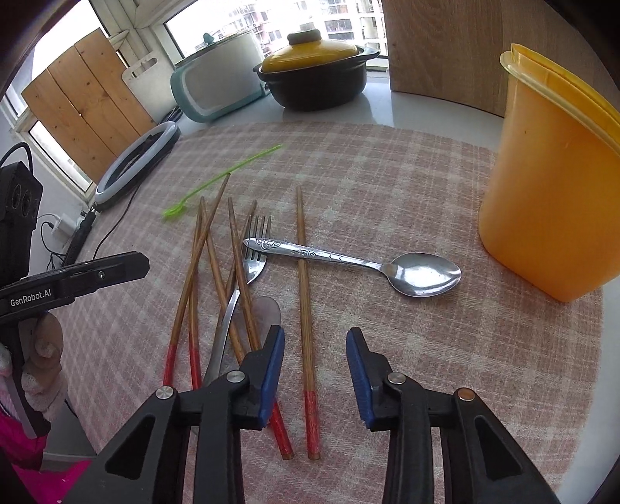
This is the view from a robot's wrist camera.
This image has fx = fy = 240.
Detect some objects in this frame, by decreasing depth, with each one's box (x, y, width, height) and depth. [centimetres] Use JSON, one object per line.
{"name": "green plastic stick", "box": [162, 144, 121, 74], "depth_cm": 25.2}
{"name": "black pot", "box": [253, 46, 126, 65], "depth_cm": 24.2}
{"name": "silver metal fork", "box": [203, 216, 68, 170], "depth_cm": 18.9}
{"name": "wooden chopstick", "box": [216, 200, 41, 128], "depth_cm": 18.5}
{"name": "wooden chopstick", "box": [162, 174, 68, 212], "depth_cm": 17.7}
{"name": "wooden chopstick", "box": [188, 197, 19, 193], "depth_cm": 16.7}
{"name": "wooden chopstick", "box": [207, 234, 38, 131], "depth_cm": 16.0}
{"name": "silver metal spoon", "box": [244, 238, 218, 59], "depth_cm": 14.5}
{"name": "wooden chopstick", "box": [296, 186, 24, 274], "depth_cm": 12.7}

